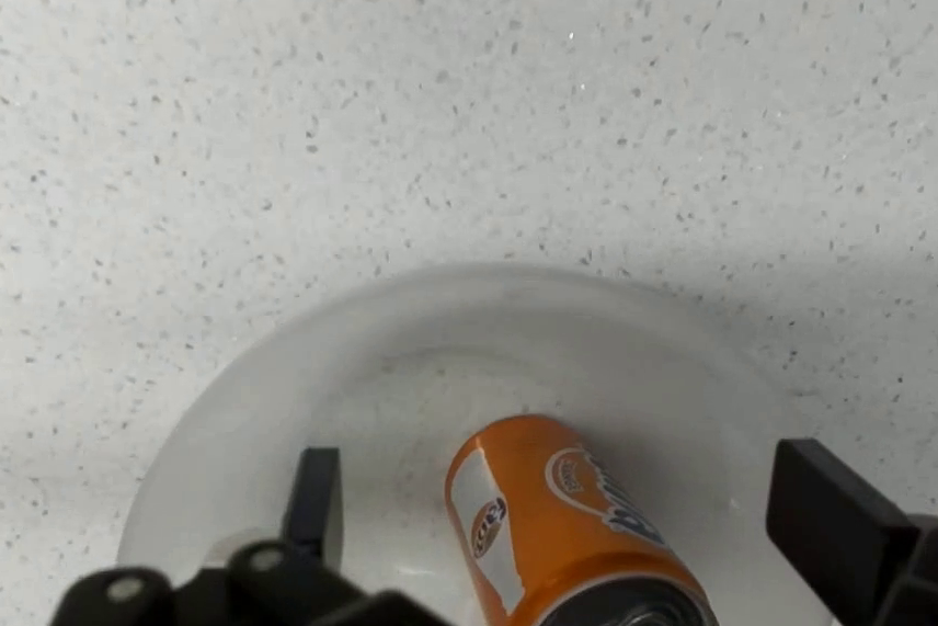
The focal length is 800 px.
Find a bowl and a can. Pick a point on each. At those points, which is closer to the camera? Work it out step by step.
Bowl: pixel (510, 302), depth ~ 27.7 cm
Can: pixel (552, 514), depth ~ 22.8 cm
Compare the depths: 22.8 < 27.7
Closer: can
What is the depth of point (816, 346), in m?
0.292
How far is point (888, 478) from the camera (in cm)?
31.3
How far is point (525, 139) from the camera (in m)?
0.260
